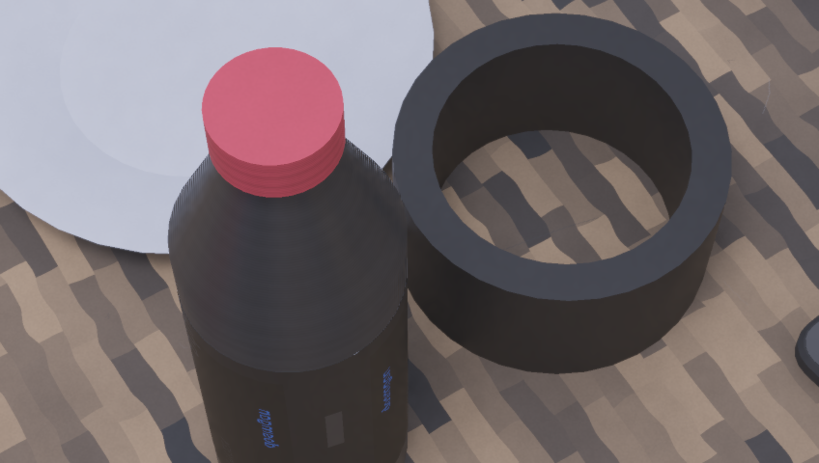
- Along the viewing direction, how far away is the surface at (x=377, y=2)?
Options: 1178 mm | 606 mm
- 606 mm
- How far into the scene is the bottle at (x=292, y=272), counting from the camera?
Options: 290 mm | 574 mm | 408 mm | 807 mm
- 408 mm
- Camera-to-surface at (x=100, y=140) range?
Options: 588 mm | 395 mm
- 588 mm
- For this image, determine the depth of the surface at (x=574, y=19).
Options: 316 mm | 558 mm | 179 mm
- 558 mm
